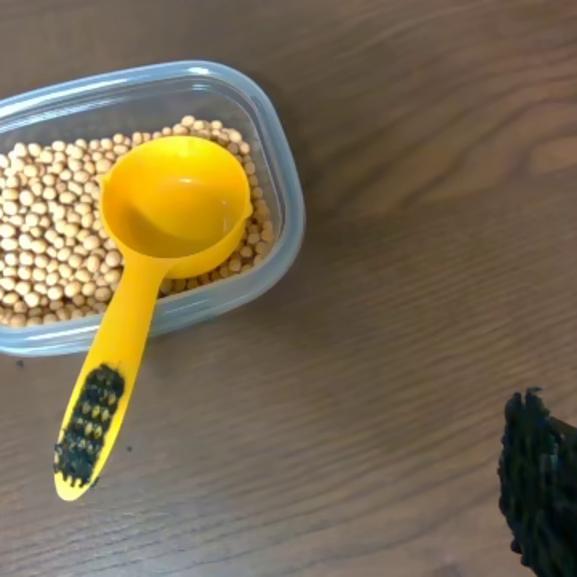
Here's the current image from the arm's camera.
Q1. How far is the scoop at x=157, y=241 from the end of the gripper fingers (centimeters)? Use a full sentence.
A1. From the end effector fingertips to the scoop at x=157, y=241 it is 15.2 centimeters.

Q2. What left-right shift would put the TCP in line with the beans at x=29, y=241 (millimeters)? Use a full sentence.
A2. The left-right offset of the beans at x=29, y=241 with respect to the end effector is 90 millimeters to the left.

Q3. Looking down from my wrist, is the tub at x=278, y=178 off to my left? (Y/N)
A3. N.

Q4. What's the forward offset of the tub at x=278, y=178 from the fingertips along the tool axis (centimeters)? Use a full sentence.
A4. The approach-axis offset between the TCP and the tub at x=278, y=178 is 15.6 centimeters.

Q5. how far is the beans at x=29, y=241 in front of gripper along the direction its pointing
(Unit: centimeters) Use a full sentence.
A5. In the gripper's forward direction, the gap from the tips to the beans at x=29, y=241 measures 15.2 centimeters.

